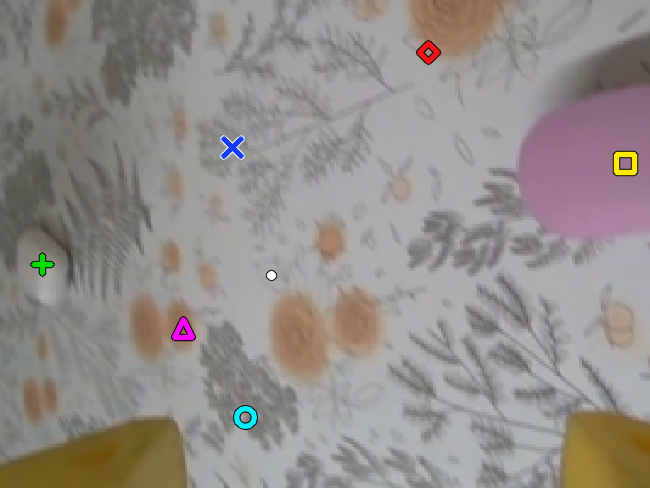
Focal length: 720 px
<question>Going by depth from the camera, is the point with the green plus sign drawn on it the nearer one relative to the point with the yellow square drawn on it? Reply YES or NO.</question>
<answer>NO.</answer>
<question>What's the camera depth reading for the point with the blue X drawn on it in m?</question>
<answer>0.37 m.</answer>
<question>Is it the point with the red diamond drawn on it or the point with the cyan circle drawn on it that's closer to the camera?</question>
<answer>The point with the red diamond drawn on it.</answer>
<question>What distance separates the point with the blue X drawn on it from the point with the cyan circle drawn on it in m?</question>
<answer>0.14 m.</answer>
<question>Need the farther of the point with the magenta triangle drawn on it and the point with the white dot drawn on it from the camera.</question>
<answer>The point with the magenta triangle drawn on it.</answer>
